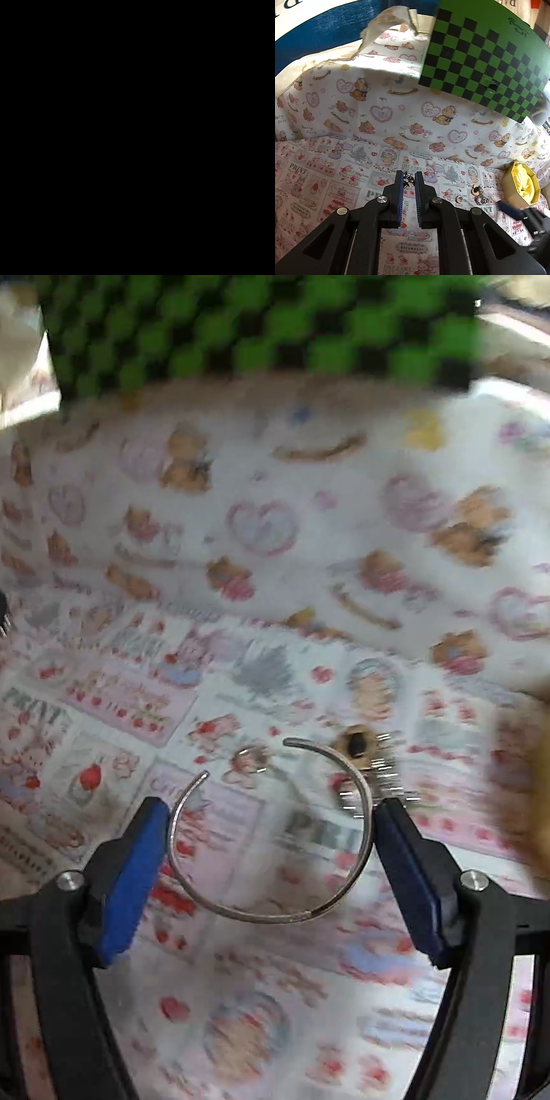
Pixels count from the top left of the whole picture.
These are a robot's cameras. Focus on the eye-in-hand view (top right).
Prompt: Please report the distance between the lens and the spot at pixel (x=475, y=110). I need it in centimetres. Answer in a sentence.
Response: The camera is separated from the spot at pixel (x=475, y=110) by 17.7 centimetres.

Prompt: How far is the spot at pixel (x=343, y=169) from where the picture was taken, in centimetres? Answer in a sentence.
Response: The spot at pixel (x=343, y=169) is at a depth of 18.9 centimetres.

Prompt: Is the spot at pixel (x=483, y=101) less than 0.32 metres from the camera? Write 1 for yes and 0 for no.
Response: 1

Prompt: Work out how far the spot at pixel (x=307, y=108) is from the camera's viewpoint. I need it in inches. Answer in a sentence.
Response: The spot at pixel (x=307, y=108) sits 7.3 inches from the camera.

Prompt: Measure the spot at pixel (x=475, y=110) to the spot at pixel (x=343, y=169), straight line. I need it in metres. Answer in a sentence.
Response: The real-world distance between the spot at pixel (x=475, y=110) and the spot at pixel (x=343, y=169) is approximately 0.228 metres.

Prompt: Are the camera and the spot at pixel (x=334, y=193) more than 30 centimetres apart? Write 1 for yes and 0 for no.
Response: 0

